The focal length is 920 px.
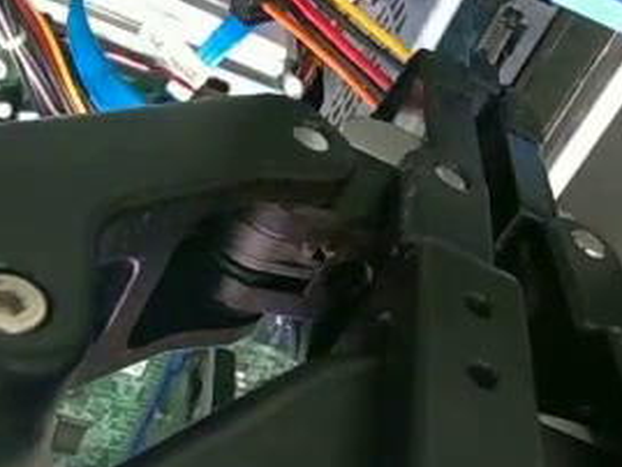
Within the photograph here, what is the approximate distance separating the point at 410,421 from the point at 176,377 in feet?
1.077

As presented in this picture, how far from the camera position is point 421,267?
0.092 metres

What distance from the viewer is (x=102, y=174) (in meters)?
0.089

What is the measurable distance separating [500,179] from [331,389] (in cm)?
6.3

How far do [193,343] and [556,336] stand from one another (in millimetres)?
44

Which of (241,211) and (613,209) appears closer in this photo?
(241,211)

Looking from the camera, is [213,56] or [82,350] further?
[213,56]

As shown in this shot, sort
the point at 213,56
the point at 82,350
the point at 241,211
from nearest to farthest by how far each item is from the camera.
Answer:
1. the point at 82,350
2. the point at 241,211
3. the point at 213,56

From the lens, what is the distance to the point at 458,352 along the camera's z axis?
82 millimetres

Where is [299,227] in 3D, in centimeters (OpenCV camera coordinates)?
(-0.1, -0.1, 10.8)

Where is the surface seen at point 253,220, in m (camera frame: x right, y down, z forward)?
(-0.006, -0.002, 0.106)

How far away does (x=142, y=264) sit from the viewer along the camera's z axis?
0.316 feet

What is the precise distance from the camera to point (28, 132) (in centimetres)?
9.0

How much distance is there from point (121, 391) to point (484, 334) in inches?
13.93

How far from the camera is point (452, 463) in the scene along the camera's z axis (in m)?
0.070

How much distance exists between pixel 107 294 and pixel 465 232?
0.041m

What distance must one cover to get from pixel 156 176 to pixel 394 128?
4.4 centimetres

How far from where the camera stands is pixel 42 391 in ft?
0.232

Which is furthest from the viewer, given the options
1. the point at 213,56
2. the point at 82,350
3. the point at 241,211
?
the point at 213,56

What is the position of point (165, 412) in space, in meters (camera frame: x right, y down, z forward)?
(-0.059, 0.073, 0.390)

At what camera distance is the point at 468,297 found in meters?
0.091

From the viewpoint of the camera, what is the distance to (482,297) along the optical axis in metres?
0.092
